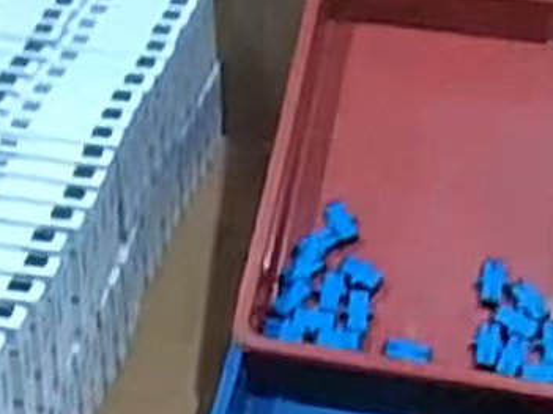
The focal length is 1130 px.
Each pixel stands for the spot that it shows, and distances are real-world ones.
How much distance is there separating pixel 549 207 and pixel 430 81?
5.06 inches

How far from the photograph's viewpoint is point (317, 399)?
774 mm

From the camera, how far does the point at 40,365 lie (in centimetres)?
65.6

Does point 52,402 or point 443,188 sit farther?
point 443,188

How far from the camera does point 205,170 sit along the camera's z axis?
960 millimetres

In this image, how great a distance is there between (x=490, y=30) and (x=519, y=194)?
0.127 meters

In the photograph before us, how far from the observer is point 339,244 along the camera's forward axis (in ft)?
2.637

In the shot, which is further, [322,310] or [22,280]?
[322,310]

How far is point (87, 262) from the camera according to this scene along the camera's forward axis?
710mm

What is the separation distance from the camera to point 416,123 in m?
0.849

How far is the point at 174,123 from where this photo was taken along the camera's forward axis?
0.859 metres

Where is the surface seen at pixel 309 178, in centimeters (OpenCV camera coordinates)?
(2.5, -2.1, 84.4)

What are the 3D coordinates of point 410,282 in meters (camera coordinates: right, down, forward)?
(0.098, 0.055, 0.827)

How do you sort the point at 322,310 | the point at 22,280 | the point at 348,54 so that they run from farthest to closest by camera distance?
the point at 348,54, the point at 322,310, the point at 22,280

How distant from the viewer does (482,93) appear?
848 millimetres

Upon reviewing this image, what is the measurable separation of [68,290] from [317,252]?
19.3cm

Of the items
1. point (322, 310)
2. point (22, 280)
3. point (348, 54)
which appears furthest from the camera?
point (348, 54)

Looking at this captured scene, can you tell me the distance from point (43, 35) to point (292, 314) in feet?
0.913

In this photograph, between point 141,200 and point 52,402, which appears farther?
point 141,200

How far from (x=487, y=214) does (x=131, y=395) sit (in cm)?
29.3

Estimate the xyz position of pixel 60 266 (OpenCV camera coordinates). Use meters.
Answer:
(-0.128, 0.036, 0.667)

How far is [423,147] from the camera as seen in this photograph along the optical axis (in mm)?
846

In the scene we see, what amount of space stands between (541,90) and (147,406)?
37.1 centimetres
